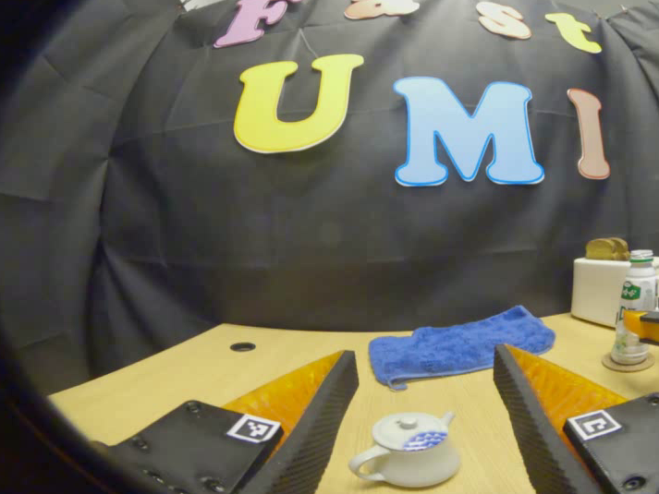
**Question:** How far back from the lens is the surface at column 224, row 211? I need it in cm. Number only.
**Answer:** 72.0

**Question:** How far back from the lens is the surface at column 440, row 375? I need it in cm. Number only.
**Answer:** 42.0

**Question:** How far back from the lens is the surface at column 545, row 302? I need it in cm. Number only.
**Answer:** 59.1

